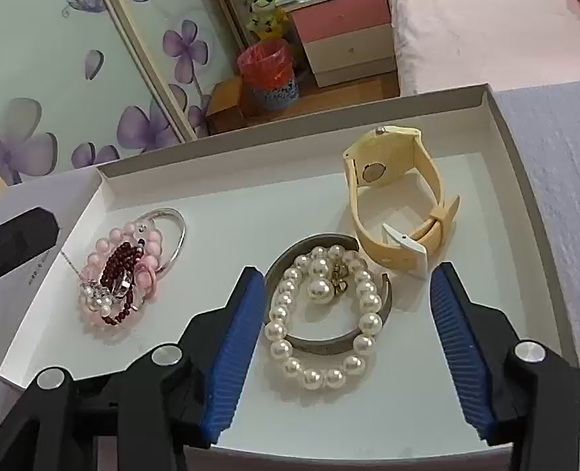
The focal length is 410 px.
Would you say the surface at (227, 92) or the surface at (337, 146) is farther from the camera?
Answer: the surface at (227, 92)
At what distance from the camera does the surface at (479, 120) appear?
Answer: about 22.6 centimetres
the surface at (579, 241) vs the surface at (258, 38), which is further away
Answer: the surface at (258, 38)
